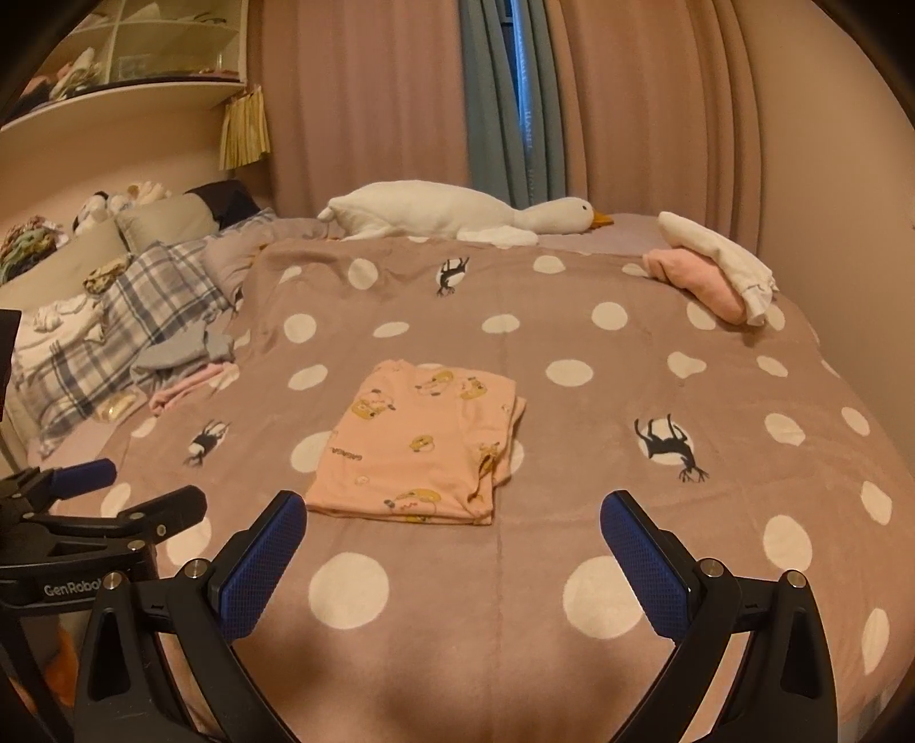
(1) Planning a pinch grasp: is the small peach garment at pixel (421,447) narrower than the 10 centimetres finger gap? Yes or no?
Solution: no
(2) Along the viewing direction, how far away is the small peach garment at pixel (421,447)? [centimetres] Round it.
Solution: roughly 34 centimetres
